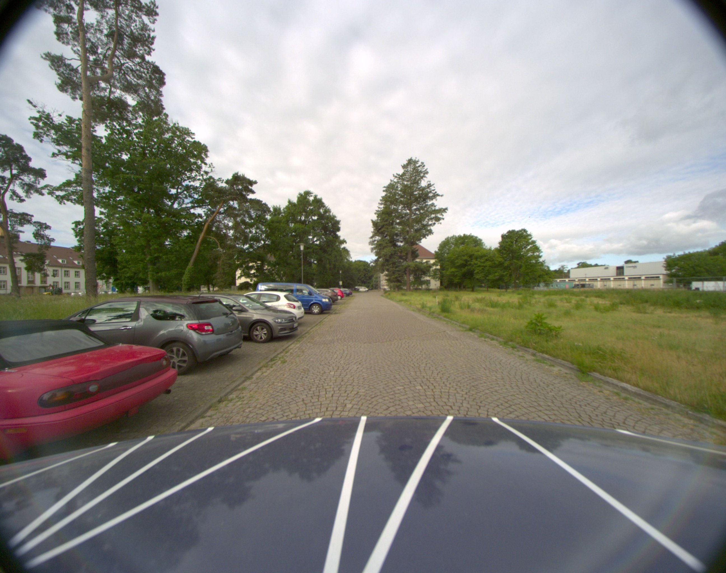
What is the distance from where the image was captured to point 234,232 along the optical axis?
3823 cm

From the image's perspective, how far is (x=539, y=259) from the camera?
43465 mm

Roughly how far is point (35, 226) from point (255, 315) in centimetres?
5020

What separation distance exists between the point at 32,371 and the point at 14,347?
733 millimetres

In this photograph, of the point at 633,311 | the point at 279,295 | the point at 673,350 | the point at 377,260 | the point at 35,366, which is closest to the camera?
the point at 35,366

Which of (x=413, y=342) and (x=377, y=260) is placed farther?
(x=377, y=260)

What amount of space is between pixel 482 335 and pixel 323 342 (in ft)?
17.2

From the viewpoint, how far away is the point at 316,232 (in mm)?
61748

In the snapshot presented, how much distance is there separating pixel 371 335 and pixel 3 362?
7551mm

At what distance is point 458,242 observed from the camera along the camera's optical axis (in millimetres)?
76290

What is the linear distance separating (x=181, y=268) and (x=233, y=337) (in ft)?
133

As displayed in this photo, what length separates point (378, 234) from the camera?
57.2 m

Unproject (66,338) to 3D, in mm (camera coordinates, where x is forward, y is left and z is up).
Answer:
(3164, 3698, -609)

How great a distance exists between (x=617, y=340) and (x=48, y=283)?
408 ft

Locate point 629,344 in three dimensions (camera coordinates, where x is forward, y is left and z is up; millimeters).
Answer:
(6921, -7197, -1497)

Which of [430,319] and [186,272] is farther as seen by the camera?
[186,272]

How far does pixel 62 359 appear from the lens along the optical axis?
9.84ft

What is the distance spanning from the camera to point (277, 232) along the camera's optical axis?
62704 mm

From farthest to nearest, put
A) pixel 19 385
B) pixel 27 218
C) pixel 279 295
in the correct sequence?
pixel 27 218, pixel 279 295, pixel 19 385

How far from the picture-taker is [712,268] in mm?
79568

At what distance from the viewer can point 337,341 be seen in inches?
314

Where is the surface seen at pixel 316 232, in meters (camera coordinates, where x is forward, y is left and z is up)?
(62.38, 11.59, 13.77)

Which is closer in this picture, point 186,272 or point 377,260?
point 186,272
